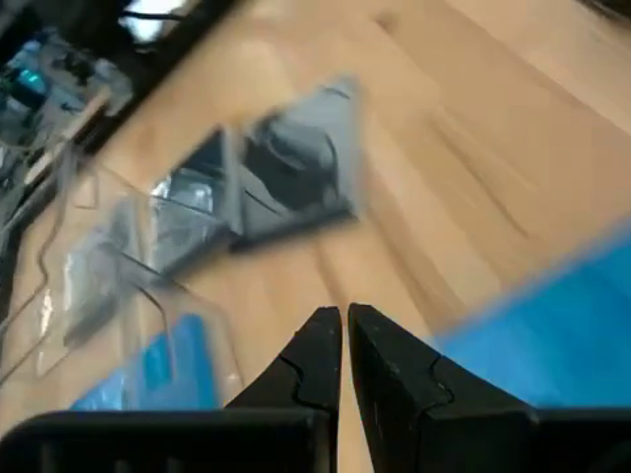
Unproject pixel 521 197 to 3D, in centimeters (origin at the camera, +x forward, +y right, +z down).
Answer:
(24.2, 11.5, -2.2)

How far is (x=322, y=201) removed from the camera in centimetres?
32.5

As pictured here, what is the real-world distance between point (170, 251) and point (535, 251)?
1.046ft

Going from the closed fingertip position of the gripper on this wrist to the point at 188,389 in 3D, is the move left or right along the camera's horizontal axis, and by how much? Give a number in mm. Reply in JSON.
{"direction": "left", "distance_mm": 103}

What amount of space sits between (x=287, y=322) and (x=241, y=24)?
0.411 m

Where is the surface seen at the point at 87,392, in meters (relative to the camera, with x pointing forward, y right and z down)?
(0.399, -0.221, 0.151)

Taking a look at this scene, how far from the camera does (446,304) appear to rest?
24.3 cm

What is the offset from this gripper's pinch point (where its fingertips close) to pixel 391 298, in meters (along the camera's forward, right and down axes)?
(0.153, 0.040, 0.018)

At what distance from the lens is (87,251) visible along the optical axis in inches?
20.50

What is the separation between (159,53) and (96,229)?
260mm

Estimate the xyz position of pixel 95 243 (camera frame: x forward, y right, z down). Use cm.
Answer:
(51.4, -27.2, 0.9)

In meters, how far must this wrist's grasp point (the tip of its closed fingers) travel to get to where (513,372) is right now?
0.136

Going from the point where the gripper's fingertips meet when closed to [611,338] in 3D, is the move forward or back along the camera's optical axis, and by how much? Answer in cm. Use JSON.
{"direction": "forward", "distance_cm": 7.6}

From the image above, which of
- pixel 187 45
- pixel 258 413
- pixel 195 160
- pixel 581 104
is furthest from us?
pixel 187 45

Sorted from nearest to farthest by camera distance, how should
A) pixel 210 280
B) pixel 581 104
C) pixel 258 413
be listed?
pixel 258 413 → pixel 581 104 → pixel 210 280

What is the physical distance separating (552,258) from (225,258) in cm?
24.7

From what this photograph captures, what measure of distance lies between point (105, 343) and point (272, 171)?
9.54 inches

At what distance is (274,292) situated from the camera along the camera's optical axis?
319mm

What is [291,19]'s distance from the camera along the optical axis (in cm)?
46.8

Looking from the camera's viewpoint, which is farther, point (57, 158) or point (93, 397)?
point (57, 158)

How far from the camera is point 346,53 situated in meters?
0.384

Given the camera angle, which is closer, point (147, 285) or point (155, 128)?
point (147, 285)

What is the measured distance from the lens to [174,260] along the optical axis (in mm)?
401

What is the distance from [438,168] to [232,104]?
0.270 meters

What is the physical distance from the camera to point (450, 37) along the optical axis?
32.1cm

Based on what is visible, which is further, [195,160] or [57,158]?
[57,158]

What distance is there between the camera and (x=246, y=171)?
39.6 centimetres
